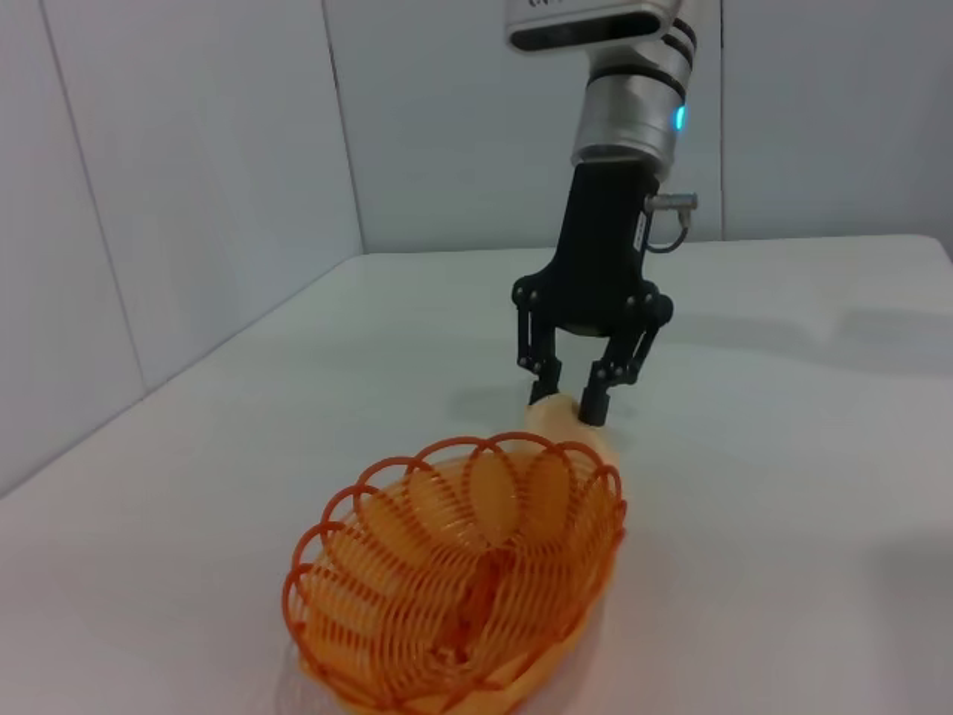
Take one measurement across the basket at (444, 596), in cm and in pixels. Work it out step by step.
True size: about 12.8 cm
Edge pixels: (291, 573), (611, 573)
Size in pixels = 611 - 291 = 320 px
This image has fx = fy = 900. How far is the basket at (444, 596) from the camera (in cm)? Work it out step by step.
Depth = focal length * true size / size in pixels = 900 * 12.8 / 320 = 36.0 cm
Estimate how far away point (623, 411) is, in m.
0.570
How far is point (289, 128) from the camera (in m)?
0.829
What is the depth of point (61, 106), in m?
0.579
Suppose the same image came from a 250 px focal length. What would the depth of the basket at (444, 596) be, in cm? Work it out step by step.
Depth = focal length * true size / size in pixels = 250 * 12.8 / 320 = 10.0 cm
